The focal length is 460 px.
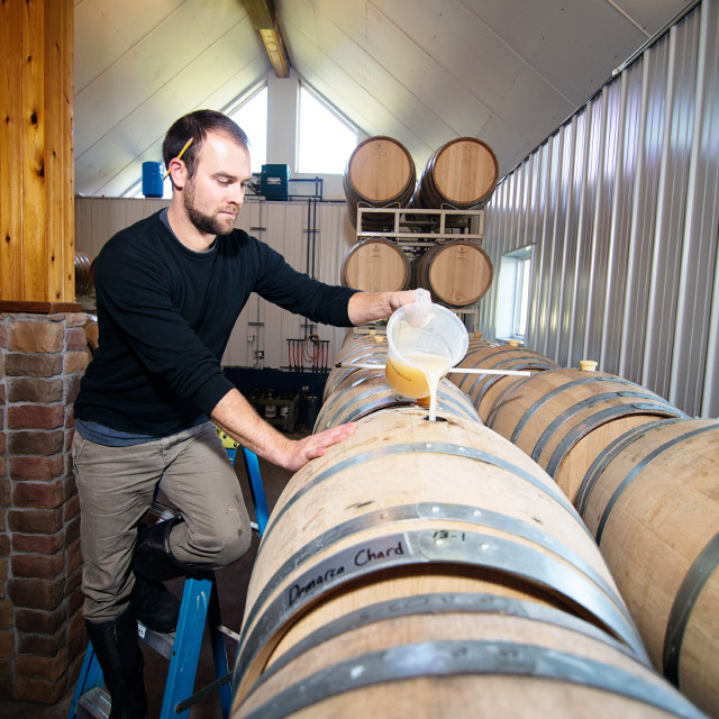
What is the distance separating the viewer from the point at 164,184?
9109 mm

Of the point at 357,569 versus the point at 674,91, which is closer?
the point at 357,569

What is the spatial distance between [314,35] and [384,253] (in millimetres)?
5302

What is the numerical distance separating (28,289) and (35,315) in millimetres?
130

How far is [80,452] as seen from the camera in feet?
5.59

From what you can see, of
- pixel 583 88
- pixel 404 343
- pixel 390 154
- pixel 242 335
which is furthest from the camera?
pixel 242 335

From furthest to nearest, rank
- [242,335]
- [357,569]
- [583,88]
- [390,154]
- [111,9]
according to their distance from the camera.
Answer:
[242,335] > [111,9] > [390,154] > [583,88] > [357,569]

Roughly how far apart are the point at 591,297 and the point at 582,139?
1.30 meters

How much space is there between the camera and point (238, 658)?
783 mm

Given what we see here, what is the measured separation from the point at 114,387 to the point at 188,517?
55 cm

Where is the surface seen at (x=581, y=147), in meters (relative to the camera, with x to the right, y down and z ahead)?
(1.77, -1.69, 3.71)

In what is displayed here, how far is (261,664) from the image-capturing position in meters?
0.76

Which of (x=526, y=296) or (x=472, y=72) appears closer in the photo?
(x=472, y=72)

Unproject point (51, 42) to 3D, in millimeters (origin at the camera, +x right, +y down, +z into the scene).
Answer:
(-1384, -1425, 2082)

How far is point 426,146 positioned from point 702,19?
15.6 ft

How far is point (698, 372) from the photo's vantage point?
2.34 meters

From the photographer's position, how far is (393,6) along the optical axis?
189 inches

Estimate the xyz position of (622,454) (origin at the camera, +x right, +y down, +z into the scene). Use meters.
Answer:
(0.79, 0.28, 1.39)

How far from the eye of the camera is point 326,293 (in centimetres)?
208

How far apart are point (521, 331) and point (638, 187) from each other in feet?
9.59

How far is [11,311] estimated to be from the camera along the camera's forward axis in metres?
2.09

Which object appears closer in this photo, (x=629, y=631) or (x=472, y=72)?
(x=629, y=631)

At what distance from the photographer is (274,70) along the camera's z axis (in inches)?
388
